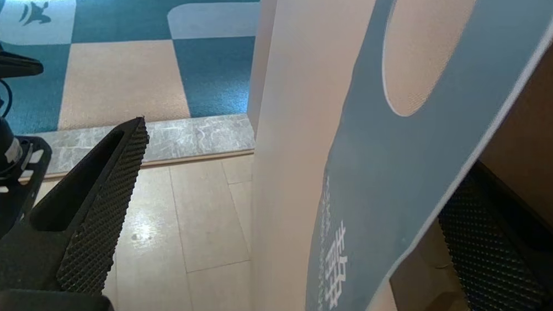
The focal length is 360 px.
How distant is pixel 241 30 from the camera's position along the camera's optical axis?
216.6 cm

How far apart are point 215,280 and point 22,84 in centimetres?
132.4

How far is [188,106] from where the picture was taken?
1585 mm

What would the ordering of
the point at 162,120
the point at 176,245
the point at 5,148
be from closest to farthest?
the point at 5,148 < the point at 176,245 < the point at 162,120

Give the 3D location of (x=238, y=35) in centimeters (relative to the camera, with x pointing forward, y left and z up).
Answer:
(212.6, 23.5, 72.8)

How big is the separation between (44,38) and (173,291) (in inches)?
65.28

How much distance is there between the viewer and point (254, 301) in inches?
36.58

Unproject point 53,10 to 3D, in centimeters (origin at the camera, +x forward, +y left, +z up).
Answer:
(207.7, 138.4, 90.2)

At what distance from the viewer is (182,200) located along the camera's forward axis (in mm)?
1224

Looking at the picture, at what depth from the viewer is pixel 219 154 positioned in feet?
4.56

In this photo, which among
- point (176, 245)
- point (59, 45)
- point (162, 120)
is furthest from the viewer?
point (59, 45)

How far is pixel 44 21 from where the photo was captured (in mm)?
1980

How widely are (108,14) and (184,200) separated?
1553 millimetres

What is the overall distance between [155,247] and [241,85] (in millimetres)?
945

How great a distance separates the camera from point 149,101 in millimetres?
1574

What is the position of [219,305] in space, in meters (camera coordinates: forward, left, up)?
(0.991, 0.161, -0.425)

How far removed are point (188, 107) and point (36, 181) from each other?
1.04 meters

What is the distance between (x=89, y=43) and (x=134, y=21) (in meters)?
0.34

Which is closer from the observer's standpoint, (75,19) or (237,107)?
(237,107)

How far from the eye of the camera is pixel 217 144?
1.42 metres

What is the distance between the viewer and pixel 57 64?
1687 mm

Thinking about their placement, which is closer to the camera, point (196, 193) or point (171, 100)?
point (196, 193)

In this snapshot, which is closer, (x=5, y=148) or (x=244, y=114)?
(x=5, y=148)
